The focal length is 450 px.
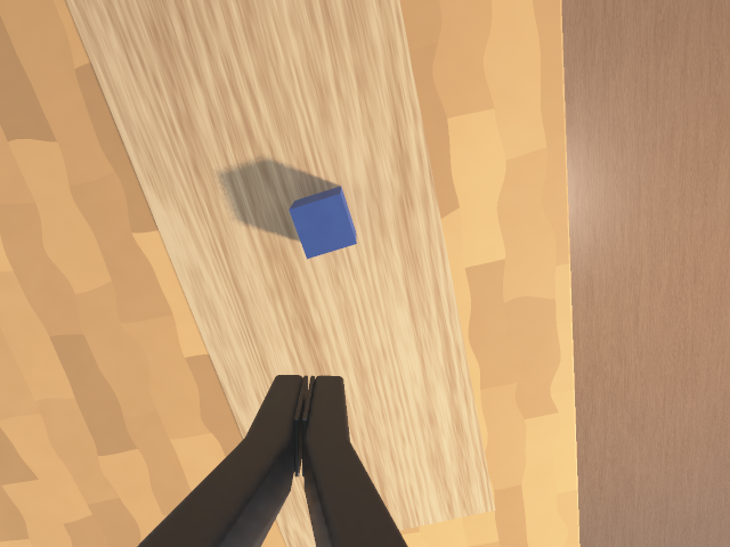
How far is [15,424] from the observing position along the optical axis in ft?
1.255

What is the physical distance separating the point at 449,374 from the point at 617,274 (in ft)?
4.002

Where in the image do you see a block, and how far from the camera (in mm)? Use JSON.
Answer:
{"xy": [323, 222], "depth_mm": 298}

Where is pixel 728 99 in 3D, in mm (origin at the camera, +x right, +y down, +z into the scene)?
(990, -474, 1217)

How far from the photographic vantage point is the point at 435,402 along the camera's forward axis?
389 mm

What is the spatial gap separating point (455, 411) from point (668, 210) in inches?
49.83

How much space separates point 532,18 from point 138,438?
1.477 ft

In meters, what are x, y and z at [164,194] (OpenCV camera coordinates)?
(-0.145, -0.057, 0.323)

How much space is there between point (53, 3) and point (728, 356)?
6.231ft

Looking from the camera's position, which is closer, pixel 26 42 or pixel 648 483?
pixel 26 42

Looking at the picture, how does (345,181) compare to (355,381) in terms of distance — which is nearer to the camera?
(345,181)

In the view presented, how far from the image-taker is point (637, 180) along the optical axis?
4.202 feet

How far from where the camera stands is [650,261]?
136.3 centimetres

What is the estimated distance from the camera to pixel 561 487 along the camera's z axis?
0.426 metres

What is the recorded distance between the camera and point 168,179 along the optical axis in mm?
320

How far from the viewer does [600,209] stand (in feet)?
4.279

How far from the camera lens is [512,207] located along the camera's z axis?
0.336 meters

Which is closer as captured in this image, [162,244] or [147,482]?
[162,244]
